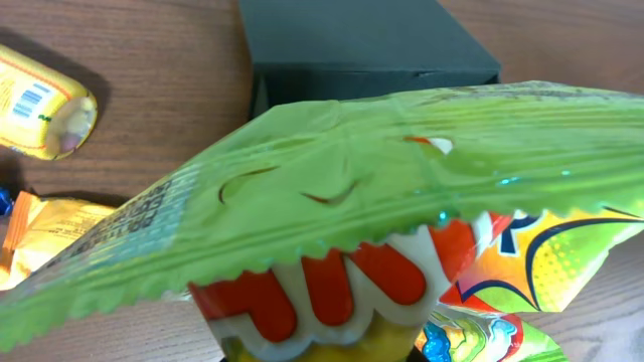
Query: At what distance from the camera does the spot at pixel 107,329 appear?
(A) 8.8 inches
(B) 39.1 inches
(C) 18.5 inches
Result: A
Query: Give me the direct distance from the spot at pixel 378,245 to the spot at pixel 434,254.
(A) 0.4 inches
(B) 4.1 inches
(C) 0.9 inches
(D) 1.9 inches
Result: A
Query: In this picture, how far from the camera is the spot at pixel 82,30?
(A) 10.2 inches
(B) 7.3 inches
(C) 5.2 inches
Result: A
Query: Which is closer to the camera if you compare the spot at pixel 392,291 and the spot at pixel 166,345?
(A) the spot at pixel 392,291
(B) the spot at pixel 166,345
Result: A
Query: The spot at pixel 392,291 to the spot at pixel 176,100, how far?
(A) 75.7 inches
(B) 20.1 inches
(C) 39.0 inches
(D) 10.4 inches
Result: D
